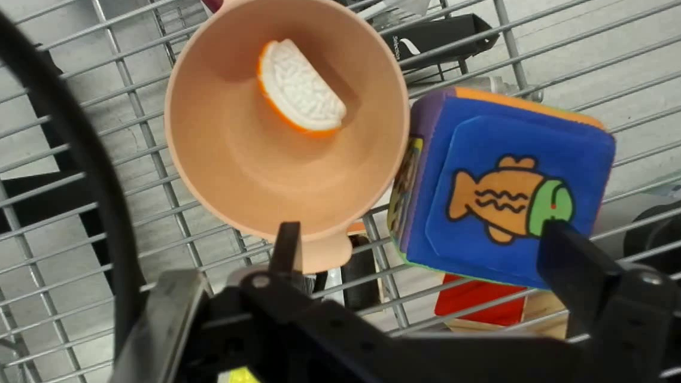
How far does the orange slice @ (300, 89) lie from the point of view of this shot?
The camera is 23.2 centimetres from the orange slice @ (300, 89).
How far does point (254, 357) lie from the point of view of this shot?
The camera is 11.4 centimetres from point (254, 357).
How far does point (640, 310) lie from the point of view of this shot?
The camera is 9.5 centimetres from point (640, 310).
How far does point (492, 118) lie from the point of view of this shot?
The camera is 18.0 centimetres from point (492, 118).
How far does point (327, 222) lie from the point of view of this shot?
The camera is 22.6 centimetres from point (327, 222).
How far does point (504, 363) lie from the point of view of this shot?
The camera is 8.6 centimetres from point (504, 363).
